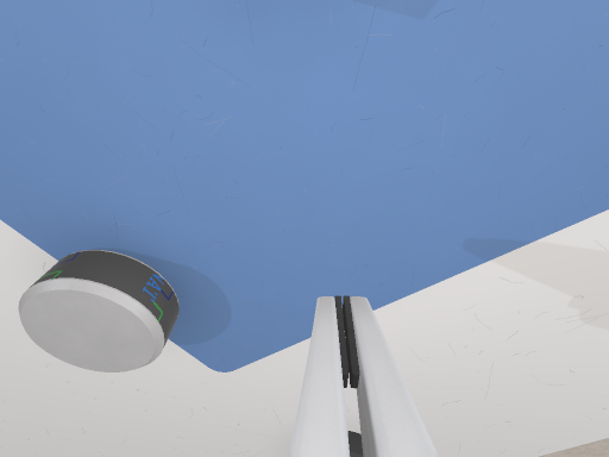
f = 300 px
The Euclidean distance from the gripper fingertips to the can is 14.6 cm.
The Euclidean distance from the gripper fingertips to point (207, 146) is 10.5 cm.
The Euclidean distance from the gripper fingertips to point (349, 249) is 8.3 cm.
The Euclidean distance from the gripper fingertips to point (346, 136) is 8.6 cm.
